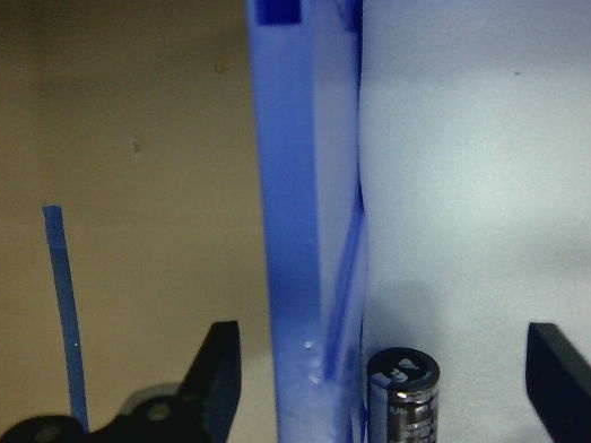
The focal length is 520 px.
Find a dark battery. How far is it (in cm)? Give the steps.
Pixel: (402, 375)
Endpoints: (367, 394), (437, 394)
Apparent span = 437 − 367 = 70 px
True span ≈ 2.9 cm
Depth = focal length × true span / apparent span = 520 × 2.9 / 70 = 21.5 cm
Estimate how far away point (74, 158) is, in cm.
25.4
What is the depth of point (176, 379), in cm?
27.4
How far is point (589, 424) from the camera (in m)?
0.105
